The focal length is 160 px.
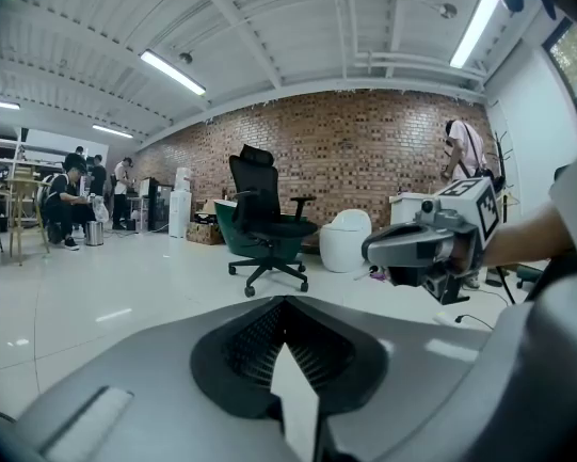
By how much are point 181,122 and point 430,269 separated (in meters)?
4.69

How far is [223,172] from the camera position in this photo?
8.483ft

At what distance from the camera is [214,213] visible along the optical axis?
2.23m

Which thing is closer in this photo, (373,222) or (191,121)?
(373,222)

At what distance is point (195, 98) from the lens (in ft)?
7.63

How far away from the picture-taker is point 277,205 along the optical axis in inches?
57.13

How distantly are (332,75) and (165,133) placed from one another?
413.8 cm

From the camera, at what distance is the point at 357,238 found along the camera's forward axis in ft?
4.71

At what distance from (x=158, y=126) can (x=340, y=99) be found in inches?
187.55

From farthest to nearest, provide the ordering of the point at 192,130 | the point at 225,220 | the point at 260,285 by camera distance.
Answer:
the point at 192,130, the point at 225,220, the point at 260,285

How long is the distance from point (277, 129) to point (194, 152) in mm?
1874

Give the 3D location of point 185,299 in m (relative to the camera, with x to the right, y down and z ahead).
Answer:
(-0.588, 0.400, 0.797)

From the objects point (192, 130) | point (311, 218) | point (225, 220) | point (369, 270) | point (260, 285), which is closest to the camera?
point (260, 285)

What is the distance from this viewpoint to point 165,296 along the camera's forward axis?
0.78 m

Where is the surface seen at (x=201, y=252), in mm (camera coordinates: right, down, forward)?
(-1080, 275, 1848)

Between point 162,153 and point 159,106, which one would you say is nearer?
point 159,106

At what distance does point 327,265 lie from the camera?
4.952ft

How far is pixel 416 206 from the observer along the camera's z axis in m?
1.32

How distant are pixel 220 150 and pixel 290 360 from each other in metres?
3.09

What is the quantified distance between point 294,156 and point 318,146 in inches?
14.11

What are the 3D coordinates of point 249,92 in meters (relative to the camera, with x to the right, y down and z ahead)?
(-0.732, -2.575, 2.346)

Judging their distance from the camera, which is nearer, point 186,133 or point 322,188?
point 322,188

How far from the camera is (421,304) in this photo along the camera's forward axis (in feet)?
2.69
